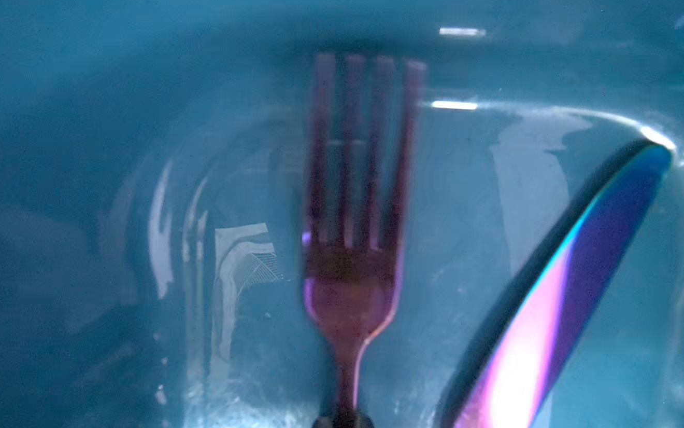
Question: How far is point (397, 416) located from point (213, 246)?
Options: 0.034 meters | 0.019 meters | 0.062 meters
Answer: 0.062 meters

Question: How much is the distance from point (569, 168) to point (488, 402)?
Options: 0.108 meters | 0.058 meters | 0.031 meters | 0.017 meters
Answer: 0.058 meters

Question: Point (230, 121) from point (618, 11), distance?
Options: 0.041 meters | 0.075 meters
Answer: 0.075 meters

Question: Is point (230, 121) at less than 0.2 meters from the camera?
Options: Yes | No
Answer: Yes

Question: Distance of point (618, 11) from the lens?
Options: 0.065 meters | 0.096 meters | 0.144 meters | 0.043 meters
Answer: 0.065 meters

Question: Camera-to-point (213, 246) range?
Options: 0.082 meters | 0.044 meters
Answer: 0.082 meters

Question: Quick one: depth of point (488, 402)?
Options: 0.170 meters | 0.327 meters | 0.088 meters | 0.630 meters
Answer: 0.088 meters

